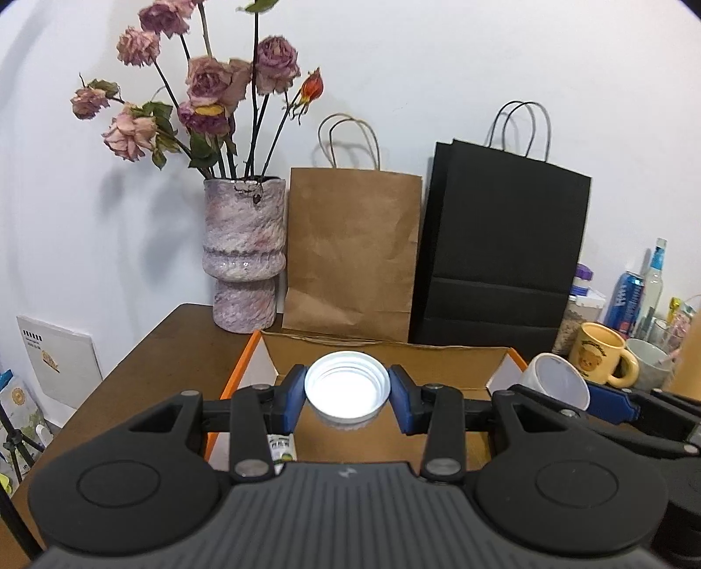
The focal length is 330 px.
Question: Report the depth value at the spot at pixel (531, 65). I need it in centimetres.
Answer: approximately 41.9 cm

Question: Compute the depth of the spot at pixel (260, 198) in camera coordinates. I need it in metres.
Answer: approximately 0.420 m

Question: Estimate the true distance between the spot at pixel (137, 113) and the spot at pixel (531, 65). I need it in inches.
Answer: approximately 25.0 in

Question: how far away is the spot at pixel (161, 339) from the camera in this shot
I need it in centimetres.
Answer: approximately 45.1 cm

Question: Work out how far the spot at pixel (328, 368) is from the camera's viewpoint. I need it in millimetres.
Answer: approximately 140 mm

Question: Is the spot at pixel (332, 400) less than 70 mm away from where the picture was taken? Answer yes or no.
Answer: no

